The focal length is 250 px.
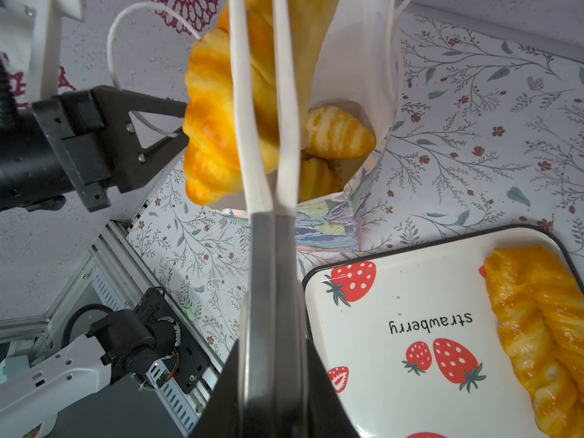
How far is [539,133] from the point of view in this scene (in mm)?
387

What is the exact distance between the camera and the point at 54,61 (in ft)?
0.460

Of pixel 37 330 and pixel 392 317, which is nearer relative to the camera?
pixel 392 317

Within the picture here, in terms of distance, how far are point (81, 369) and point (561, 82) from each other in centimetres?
77.3

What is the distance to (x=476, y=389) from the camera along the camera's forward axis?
0.344 meters

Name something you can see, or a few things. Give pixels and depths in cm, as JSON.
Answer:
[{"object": "long twisted loaf", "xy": [555, 333], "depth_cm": 31.4}]

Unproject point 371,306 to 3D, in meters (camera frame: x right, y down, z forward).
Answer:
(0.121, 0.127, 0.393)

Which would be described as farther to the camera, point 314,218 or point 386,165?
point 386,165

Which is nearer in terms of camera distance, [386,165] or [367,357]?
[367,357]

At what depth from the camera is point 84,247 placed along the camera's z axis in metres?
0.569

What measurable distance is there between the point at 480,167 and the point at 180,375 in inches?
23.84

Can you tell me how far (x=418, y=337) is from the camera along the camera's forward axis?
14.58 inches

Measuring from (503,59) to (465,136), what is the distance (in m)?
0.139

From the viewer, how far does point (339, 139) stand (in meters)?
0.323

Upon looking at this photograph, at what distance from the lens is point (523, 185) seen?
378mm

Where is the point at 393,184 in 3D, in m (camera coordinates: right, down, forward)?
(0.169, -0.056, 0.425)

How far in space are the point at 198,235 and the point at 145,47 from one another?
357mm

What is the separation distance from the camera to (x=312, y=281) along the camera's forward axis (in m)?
0.416
